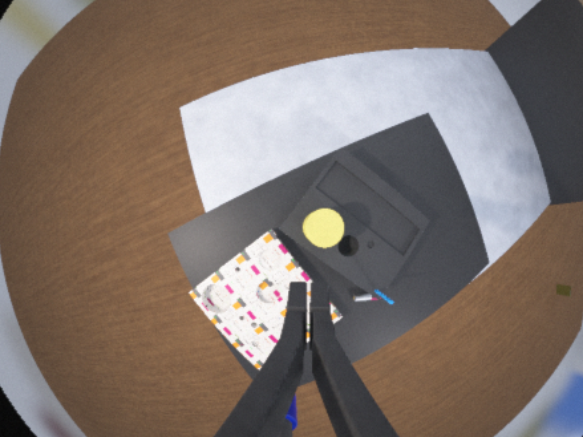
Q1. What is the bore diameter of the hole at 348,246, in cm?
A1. 3

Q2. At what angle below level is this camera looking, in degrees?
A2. 89

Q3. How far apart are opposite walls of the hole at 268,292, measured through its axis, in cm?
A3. 4

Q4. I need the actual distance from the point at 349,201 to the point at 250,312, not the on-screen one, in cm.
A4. 25

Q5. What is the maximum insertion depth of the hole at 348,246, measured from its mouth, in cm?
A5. 3

